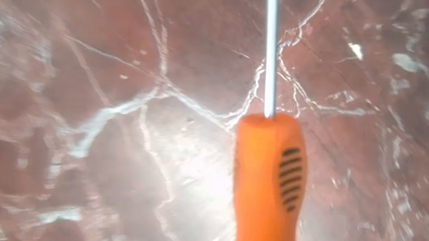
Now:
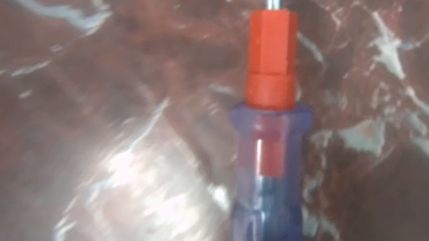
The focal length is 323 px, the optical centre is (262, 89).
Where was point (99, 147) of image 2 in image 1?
[285, 22]
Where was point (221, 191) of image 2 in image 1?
[357, 46]
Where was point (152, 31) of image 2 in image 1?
out of view
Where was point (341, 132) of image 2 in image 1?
out of view
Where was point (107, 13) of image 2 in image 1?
out of view
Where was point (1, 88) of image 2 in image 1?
out of view
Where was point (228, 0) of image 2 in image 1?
out of view
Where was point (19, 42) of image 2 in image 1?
out of view
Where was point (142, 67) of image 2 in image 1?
out of view
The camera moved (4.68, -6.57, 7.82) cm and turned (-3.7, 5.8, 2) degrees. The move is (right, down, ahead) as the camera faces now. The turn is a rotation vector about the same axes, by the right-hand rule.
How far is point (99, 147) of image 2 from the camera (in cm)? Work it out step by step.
Same point in image 1: (285, 22)
Lens distortion: small, but non-square pixels can throw off triangulation
Depth ≈ 10.5 cm
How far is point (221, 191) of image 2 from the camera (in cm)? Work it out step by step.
Same point in image 1: (357, 46)
Lens distortion: small, but non-square pixels can throw off triangulation
Depth ≈ 10.3 cm
